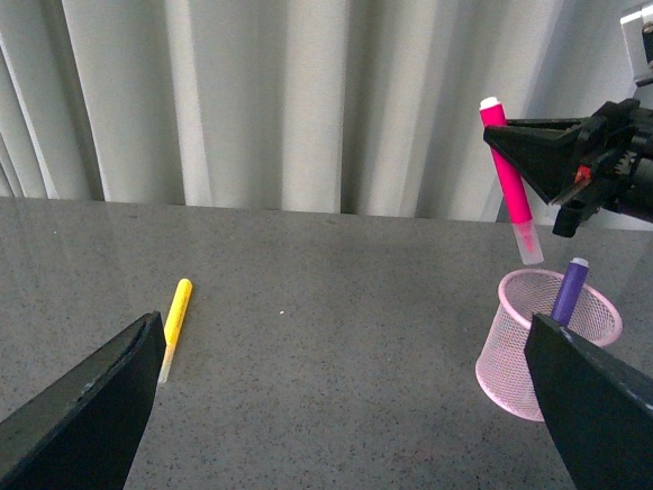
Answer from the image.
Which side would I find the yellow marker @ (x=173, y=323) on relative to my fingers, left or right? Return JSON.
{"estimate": "left"}
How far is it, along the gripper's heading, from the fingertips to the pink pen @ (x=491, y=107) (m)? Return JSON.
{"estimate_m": 0.227}
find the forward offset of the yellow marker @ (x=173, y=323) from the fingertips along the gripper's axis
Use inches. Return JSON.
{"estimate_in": 10.3}
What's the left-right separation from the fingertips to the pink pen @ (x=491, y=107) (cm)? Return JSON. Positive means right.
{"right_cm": 12.1}
